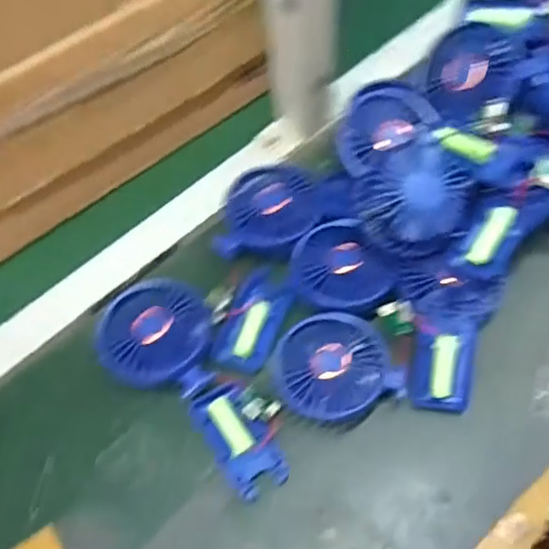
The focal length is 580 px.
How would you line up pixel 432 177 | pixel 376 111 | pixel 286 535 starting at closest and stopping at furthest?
1. pixel 286 535
2. pixel 432 177
3. pixel 376 111

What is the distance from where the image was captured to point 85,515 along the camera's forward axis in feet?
1.465

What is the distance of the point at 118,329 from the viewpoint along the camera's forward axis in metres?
0.484

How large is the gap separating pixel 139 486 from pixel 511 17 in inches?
20.10

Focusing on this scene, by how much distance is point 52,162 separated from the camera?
55.1cm

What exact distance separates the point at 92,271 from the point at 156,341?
0.412 ft

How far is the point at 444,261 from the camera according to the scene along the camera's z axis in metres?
0.480

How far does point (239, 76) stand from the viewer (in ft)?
2.000

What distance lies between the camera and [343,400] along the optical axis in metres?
0.433

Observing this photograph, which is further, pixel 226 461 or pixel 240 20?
pixel 240 20

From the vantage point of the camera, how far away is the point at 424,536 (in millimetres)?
403

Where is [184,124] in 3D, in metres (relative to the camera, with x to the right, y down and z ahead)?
(-0.086, -0.142, 0.615)

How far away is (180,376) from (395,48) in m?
0.423

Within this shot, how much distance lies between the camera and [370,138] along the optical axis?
1.702ft

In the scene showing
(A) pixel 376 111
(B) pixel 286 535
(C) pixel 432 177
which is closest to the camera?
(B) pixel 286 535

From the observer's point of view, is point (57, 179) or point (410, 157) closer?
point (410, 157)

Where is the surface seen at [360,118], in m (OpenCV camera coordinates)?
(0.078, -0.131, 0.532)

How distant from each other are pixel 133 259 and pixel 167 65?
17.3 cm

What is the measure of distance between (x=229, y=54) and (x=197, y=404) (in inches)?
12.68

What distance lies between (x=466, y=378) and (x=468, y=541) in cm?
12.5

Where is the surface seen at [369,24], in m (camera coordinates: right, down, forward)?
(0.168, -0.415, 1.063)

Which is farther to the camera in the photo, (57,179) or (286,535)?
(57,179)

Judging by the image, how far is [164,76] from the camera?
1.811ft
